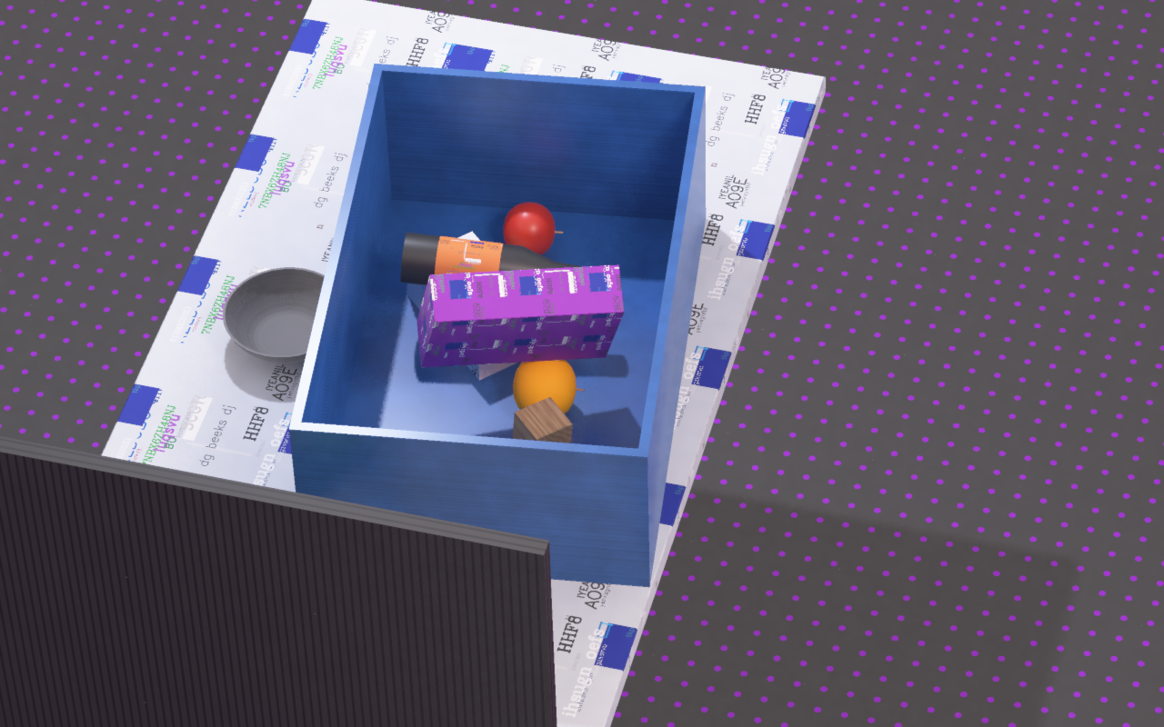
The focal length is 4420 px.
Prompt: Tell me how far into the scene pixel 749,289 sits, measured from the camera. (Unit: m) No need to be exact.
Response: 5.3 m.

Prompt: which is nearer, pixel 96,606 or the bowl seen at 274,313
Response: Pixel 96,606.

Prompt: How far away does pixel 711,442 sit from the point where this was shot? (Unit: m) No need to be exact.
Response: 6.1 m.

Prompt: At what distance from the camera does the cube seen at 542,423 appear? (Unit: m) No need to be exact.
Response: 5.0 m.

Prompt: How distant is pixel 262,344 from the cube seen at 542,423? (Unit: m) No need to be exact.
Response: 0.4 m.

